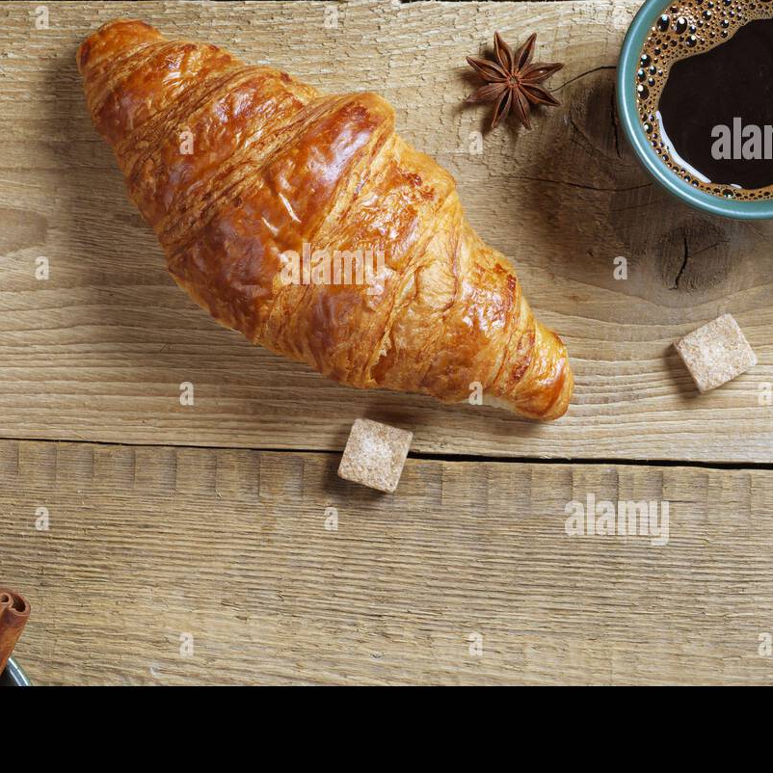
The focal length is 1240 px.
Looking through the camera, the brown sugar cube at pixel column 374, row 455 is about 15 in away.
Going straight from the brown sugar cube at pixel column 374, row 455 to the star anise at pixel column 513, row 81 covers 5 in.
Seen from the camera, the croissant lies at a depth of 13 in.
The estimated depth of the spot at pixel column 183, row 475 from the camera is 15 in.
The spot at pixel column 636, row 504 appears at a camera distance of 15 in.
